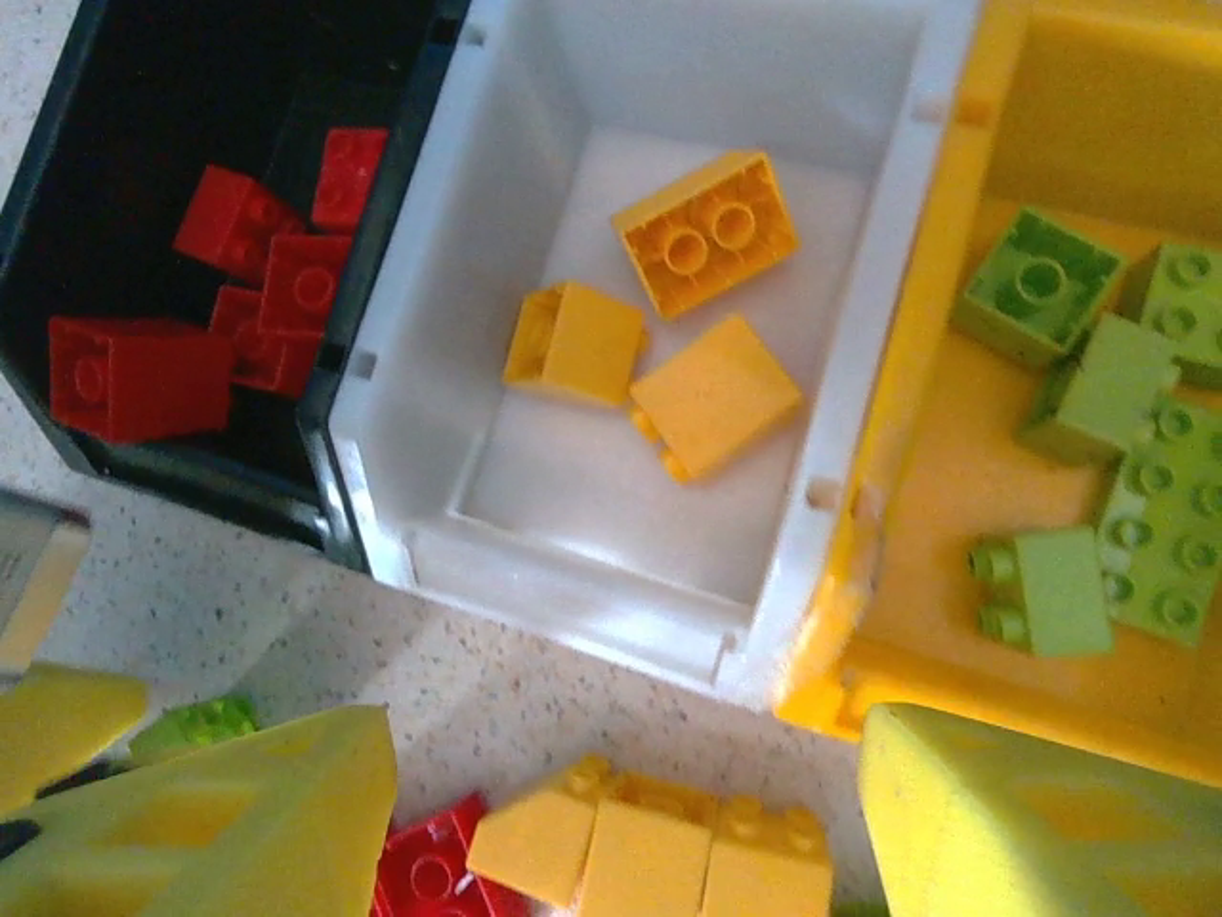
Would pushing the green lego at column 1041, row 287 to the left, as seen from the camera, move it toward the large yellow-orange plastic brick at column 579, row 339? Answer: yes
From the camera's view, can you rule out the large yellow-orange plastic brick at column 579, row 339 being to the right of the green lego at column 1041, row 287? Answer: yes
